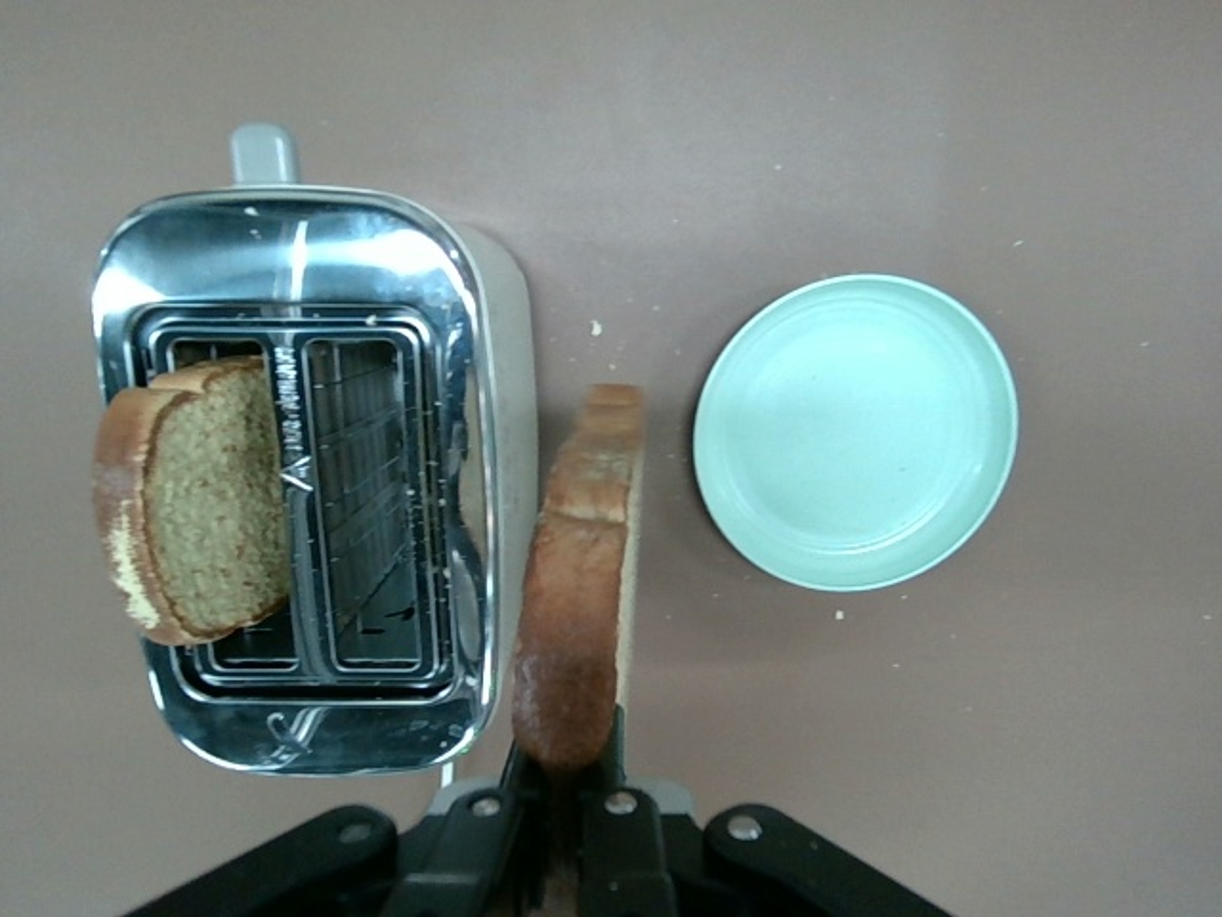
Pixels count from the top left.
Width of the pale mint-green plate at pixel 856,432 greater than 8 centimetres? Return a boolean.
true
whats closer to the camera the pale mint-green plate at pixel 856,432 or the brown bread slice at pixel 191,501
brown bread slice
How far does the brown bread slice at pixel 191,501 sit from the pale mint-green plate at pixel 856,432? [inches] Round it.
15
